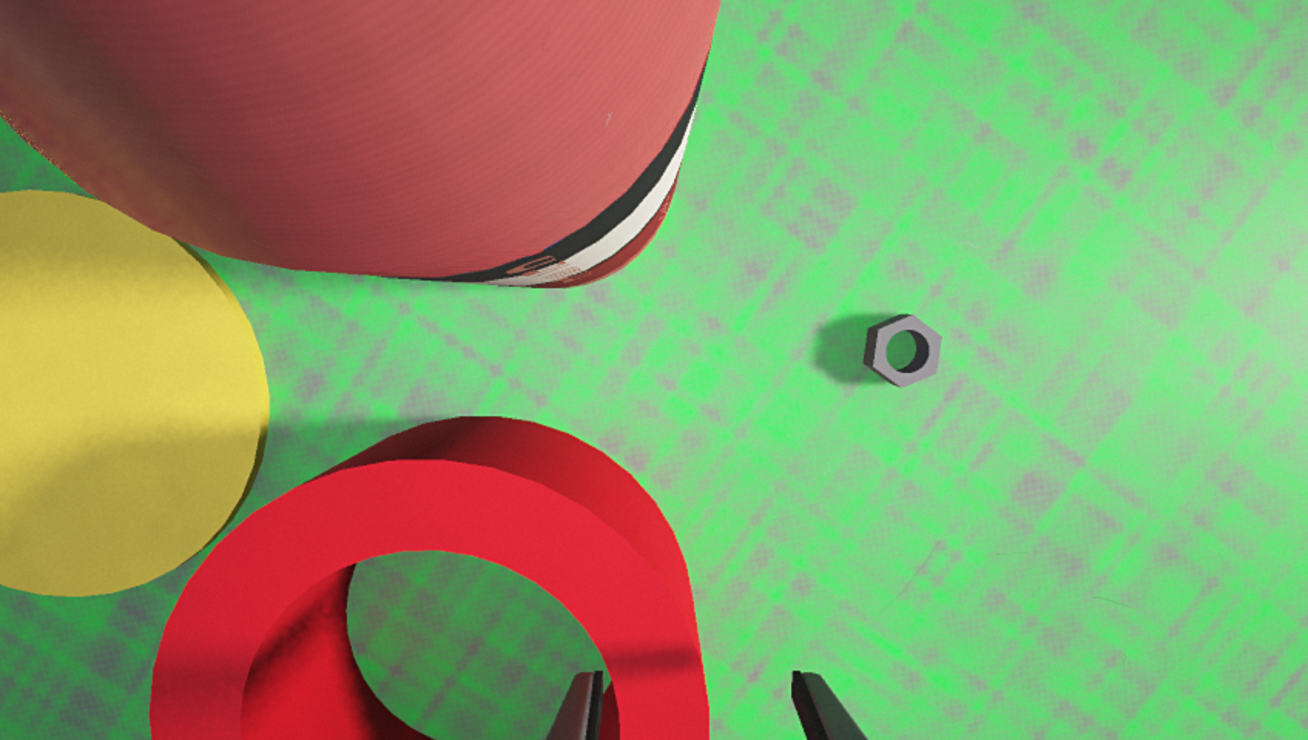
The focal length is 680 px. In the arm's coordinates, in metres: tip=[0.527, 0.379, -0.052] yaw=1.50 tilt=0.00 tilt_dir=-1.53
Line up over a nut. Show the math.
Nut: pixel (921, 356)
Spot straight below the gripper: (693, 650)
Offset right in the picture ≈ 0.060 m
Offset up in the picture ≈ 0.055 m
Picture right, in the arm's axes = (cos(yaw), sin(yaw)) = (cos(1.50), sin(1.50)) = (0.071, 0.997)
Picture up, in the arm's axes = (-sin(yaw), cos(yaw)) = (-0.997, 0.071)
Move = offset right × picture right + offset up × picture up = 0.060 × (0.071, 0.997) + 0.055 × (-0.997, 0.071) = (-0.051, 0.064) m
Goal = tip + move = (0.527, 0.379) + (-0.051, 0.064) = (0.476, 0.443) m
Distance to move = √((-0.051)² + 0.064²) = 0.082 m
Lined up already (within 0.02 m)? 0.082 ≥ 0.02, so no
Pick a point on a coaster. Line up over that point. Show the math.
Coaster: pixel (116, 398)
Spot straight below the gripper: (693, 650)
Offset right in the picture ≈ -0.144 m
Offset up in the picture ≈ 0.043 m
Picture right, in the arm's axes = (cos(yaw), sin(yaw)) = (cos(1.50), sin(1.50)) = (0.071, 0.997)
Picture up, in the arm's axes = (-sin(yaw), cos(yaw)) = (-0.997, 0.071)
Move = offset right × picture right + offset up × picture up = -0.144 × (0.071, 0.997) + 0.043 × (-0.997, 0.071) = (-0.053, -0.141) m
Goal = tip + move = (0.527, 0.379) + (-0.053, -0.141) = (0.474, 0.238) m
Distance to move = √((-0.053)² + (-0.141)²) = 0.151 m
Lined up already (within 0.02 m)? 0.151 ≥ 0.02, so no
